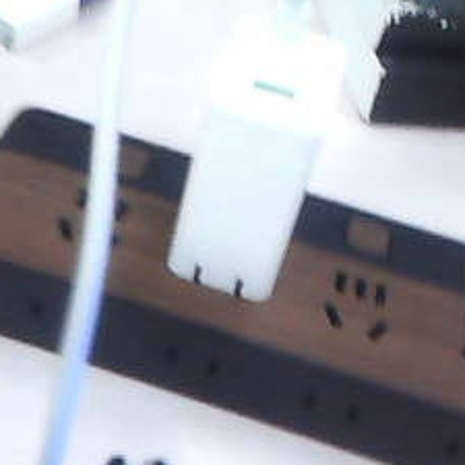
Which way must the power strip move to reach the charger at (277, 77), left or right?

Left

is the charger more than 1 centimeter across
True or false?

True

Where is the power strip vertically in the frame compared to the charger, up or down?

Down

